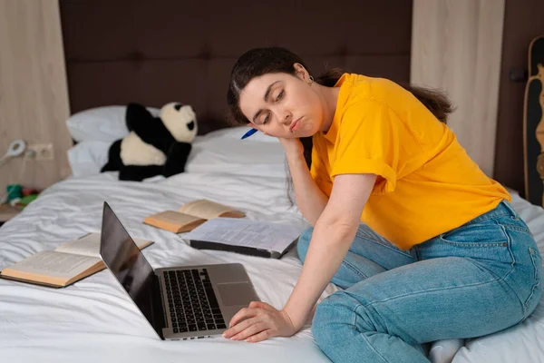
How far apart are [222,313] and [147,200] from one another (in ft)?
3.16

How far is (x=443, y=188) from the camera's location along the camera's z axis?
1.03 metres

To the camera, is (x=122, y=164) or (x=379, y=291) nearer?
(x=379, y=291)

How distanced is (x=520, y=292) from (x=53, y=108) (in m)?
2.28

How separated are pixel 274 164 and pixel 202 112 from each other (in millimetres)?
661

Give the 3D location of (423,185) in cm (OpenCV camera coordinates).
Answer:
(30, 1, 103)

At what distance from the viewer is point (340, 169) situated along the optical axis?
905 millimetres

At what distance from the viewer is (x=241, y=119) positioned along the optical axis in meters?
1.08

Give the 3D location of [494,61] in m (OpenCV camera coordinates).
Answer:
(1.04, -0.56, 2.41)

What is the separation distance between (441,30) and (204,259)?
172 cm

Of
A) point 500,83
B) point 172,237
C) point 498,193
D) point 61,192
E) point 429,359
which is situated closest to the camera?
point 429,359

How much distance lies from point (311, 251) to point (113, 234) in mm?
400

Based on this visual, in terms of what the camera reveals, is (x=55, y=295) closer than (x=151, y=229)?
Yes

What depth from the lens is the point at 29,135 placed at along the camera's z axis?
8.45 ft

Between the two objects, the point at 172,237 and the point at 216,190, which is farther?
the point at 216,190

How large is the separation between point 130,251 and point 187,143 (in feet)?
3.84

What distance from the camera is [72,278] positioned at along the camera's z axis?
3.85ft

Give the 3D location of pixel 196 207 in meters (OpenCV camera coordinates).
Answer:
(-0.25, 0.08, 1.69)

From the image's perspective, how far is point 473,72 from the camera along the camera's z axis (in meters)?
2.44

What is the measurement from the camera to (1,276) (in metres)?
1.21

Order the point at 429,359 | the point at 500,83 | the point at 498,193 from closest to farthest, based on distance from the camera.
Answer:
1. the point at 429,359
2. the point at 498,193
3. the point at 500,83

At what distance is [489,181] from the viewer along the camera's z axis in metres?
1.09

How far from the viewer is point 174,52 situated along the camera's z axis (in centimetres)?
253
